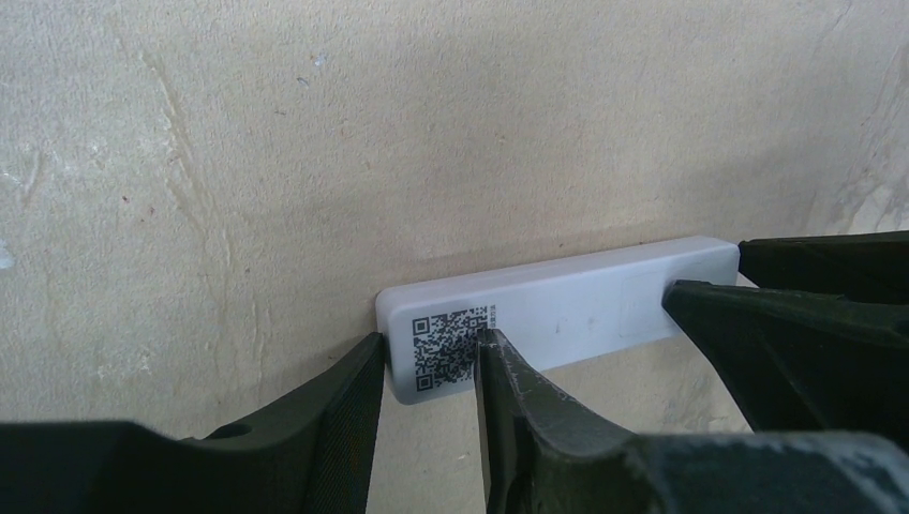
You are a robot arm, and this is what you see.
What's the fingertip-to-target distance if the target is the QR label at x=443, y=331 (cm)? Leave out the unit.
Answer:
0.5
